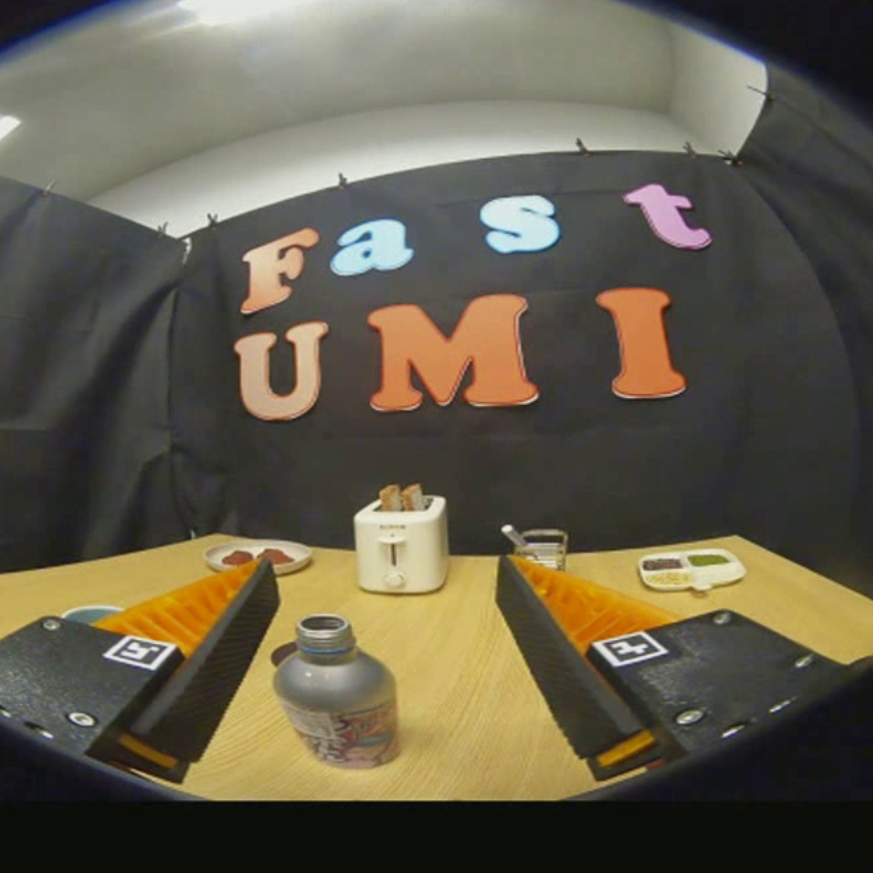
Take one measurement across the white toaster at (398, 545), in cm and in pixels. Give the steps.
Actual size: about 13.8 cm
Endpoints: (356, 549), (447, 542)
Apparent size = sqrt((447 - 356)^2 + (549 - 542)^2) = 91 px
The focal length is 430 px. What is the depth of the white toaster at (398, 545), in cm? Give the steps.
Distance from the camera = focal length * actual size / apparent size = 430 * 13.8 / 91 = 65.2 cm
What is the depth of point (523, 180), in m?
0.888
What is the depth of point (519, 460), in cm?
86.5
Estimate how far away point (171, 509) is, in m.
1.112
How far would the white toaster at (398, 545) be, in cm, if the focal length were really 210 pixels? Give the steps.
Distance from the camera = focal length * actual size / apparent size = 210 * 13.8 / 91 = 31.8 cm
